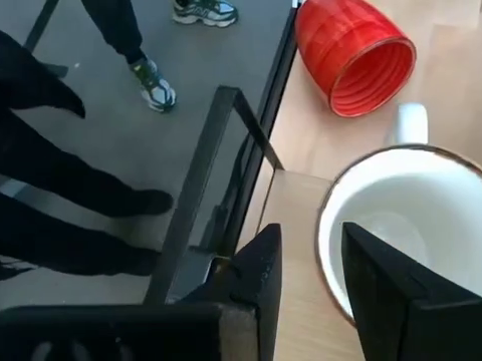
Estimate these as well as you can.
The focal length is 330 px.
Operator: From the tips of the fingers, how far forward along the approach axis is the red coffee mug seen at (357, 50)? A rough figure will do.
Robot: 0.18m along the approach axis.
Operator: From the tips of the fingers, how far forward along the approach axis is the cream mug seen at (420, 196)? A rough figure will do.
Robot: 0.05m along the approach axis.
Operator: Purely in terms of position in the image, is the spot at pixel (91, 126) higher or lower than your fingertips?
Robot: In the image, the spot at pixel (91, 126) appears higher than the fingertips.
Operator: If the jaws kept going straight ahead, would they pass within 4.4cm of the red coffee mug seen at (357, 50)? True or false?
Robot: False.
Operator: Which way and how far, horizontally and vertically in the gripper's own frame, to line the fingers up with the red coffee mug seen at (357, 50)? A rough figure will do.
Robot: Shift 0.05m to the right and 0.06m up.
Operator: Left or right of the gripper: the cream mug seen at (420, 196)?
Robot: Right, no doubt.
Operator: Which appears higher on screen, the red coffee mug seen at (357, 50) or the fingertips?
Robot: The red coffee mug seen at (357, 50) is higher in the image.
